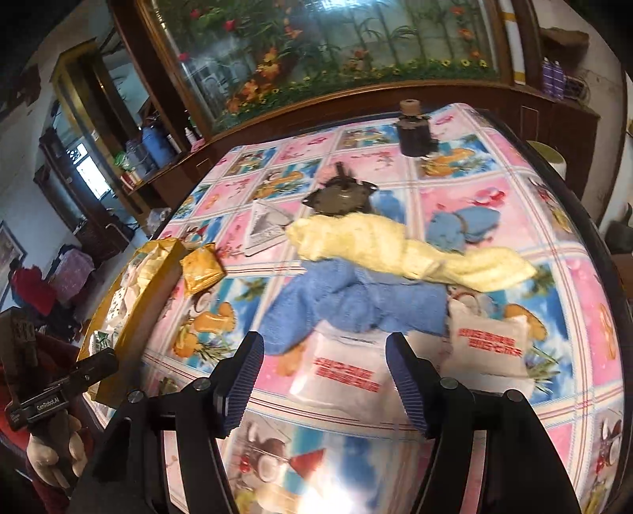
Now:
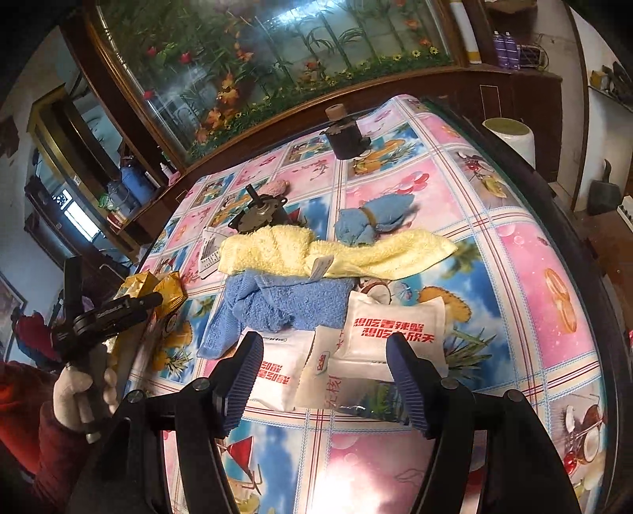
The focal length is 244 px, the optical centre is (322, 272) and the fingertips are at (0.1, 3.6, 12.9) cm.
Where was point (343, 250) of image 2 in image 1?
[438, 254]
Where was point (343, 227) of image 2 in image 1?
[439, 231]
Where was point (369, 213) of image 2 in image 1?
[463, 221]
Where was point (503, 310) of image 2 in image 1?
[570, 334]
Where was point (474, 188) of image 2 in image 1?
[547, 217]
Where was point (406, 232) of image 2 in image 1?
[498, 248]
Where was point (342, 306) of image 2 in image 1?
[443, 313]
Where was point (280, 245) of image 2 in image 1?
[378, 237]
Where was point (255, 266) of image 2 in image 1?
[346, 256]
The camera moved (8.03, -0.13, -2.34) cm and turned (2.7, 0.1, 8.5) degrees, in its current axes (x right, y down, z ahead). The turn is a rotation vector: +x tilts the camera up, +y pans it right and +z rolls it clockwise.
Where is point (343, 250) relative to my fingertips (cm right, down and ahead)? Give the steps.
Match in image 1: (438, 254)
Lens distortion: too large to triangulate
Depth ≈ 22.4 cm
Right of the camera = (x - centre x) × depth / focal length = (343 - 322) × 22.4 / 244 = 1.9 cm
Down from the camera = (y - centre y) × depth / focal length = (250 - 272) × 22.4 / 244 = -2.0 cm
From the fingertips = (right, down, depth) - fingertips = (1.9, -2.0, 22.4) - (0.1, 3.6, 12.9) = (1.8, -5.6, 9.5) cm
Between the fingers? no
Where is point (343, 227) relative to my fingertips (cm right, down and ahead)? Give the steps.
Match in image 1: (439, 231)
Lens distortion: too large to triangulate
Depth ≈ 22.6 cm
Right of the camera = (x - centre x) × depth / focal length = (343 - 322) × 22.6 / 244 = 1.9 cm
Down from the camera = (y - centre y) × depth / focal length = (227 - 272) × 22.6 / 244 = -4.2 cm
From the fingertips = (right, down, depth) - fingertips = (1.9, -4.2, 22.6) - (0.1, 3.6, 12.9) = (1.8, -7.8, 9.7) cm
Between the fingers? no
